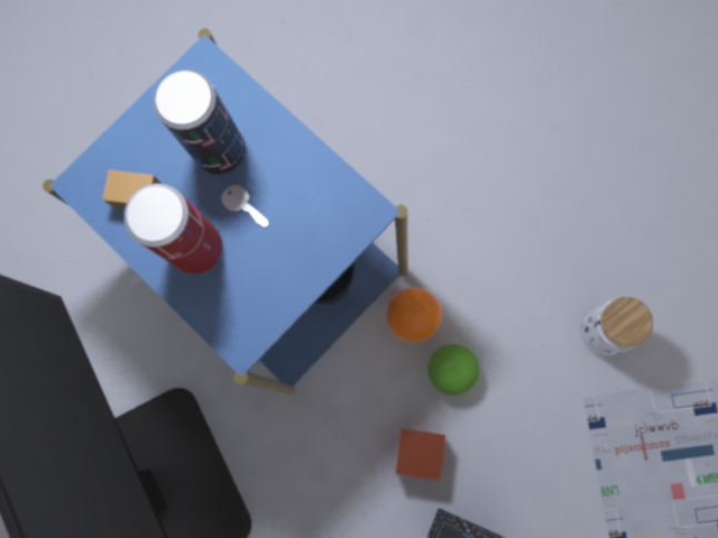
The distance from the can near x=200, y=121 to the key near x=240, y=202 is 133 millimeters.
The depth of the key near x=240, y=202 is 785 millimeters.
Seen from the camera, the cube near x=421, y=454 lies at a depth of 986 millimeters.
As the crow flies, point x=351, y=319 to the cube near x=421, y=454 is 201 millimeters.
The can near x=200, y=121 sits 666 millimeters from the camera.
